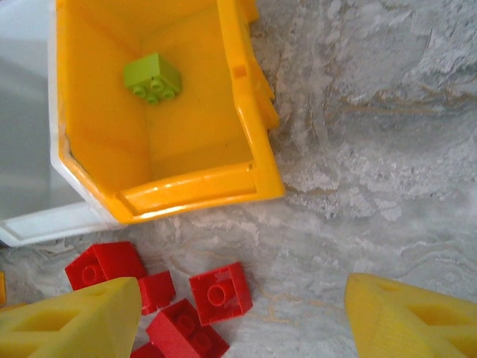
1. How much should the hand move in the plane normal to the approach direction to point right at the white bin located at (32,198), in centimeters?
18.9cm to the left; 5.5cm down
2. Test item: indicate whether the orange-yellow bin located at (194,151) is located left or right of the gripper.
left
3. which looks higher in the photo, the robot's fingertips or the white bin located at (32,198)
the white bin located at (32,198)
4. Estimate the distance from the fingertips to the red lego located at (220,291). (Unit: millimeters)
approx. 108mm
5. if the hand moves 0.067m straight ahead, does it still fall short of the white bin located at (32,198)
yes
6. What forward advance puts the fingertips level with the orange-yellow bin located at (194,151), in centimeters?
approx. 14.6cm
